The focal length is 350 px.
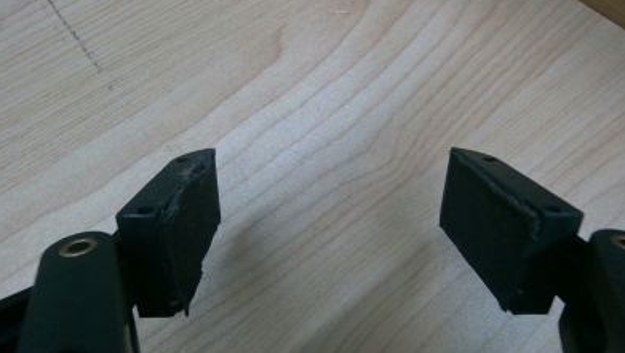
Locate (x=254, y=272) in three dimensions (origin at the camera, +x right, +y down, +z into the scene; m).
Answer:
(-0.018, 0.030, 0.107)

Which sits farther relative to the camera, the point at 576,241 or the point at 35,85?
the point at 35,85

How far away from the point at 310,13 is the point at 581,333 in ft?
0.466

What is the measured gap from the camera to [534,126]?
5.01 inches

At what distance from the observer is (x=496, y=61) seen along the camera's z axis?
0.139 meters

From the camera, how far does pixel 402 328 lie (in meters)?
0.101

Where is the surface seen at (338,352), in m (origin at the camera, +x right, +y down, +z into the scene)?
(0.007, 0.050, 0.098)

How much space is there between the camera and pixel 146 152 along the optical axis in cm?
12.4

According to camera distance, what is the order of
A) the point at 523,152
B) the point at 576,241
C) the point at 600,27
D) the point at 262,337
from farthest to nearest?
1. the point at 600,27
2. the point at 523,152
3. the point at 262,337
4. the point at 576,241

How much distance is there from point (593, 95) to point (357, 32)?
94mm

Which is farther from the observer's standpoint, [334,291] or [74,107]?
[74,107]

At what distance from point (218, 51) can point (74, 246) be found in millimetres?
101

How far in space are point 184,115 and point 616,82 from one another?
0.545 feet

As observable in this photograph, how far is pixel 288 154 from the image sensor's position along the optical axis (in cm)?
12.3

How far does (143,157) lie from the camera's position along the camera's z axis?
0.123 metres

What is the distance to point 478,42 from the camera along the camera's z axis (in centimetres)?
14.4

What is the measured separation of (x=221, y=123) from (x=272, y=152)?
2.3cm

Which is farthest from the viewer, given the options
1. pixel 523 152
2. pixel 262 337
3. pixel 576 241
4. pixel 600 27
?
pixel 600 27

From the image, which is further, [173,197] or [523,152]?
[523,152]

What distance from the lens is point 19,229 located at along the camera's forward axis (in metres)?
0.113

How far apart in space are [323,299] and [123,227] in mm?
61

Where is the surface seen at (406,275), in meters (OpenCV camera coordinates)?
(0.029, 0.030, 0.107)

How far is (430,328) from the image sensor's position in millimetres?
101
